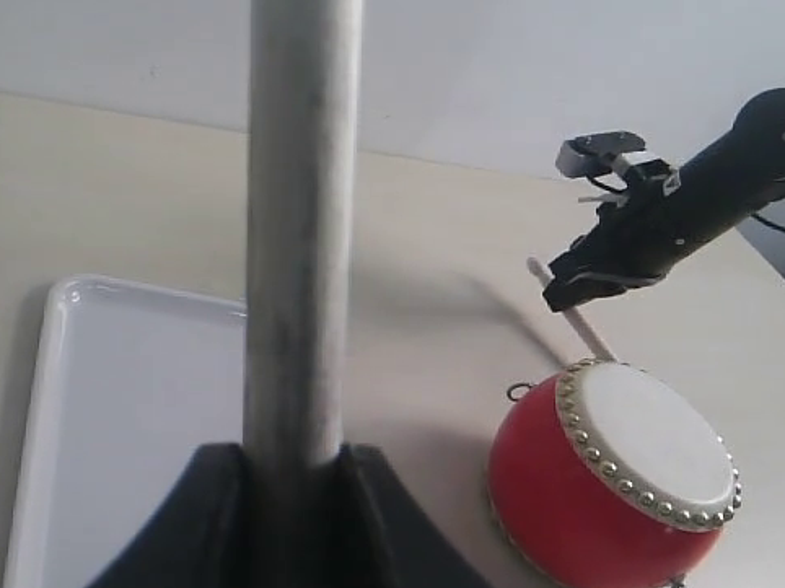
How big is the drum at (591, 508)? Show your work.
Physical size ≈ 14.5 cm
Edges: (548, 576), (670, 389)
Apparent size = √((670 - 548)² + (576 - 389)²) = 223 px
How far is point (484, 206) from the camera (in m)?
0.843
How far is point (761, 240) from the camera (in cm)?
115.5
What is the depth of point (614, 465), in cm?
45.8
